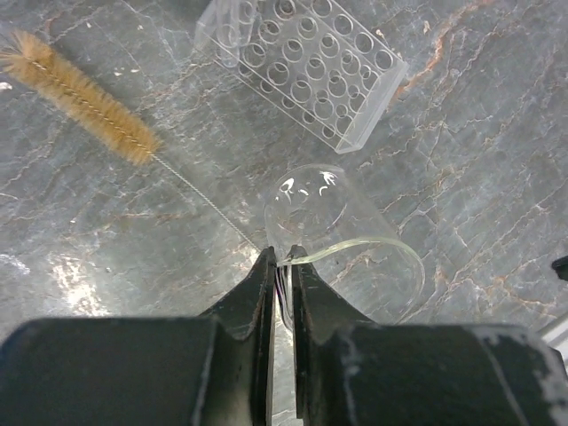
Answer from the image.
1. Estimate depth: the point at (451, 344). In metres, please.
0.033 metres
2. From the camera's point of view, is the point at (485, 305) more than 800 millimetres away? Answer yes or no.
no
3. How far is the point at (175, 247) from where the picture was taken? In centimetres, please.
24.1 centimetres
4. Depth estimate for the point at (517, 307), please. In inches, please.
13.6 inches
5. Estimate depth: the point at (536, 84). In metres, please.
0.338 metres
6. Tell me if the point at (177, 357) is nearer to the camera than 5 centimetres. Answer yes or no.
yes
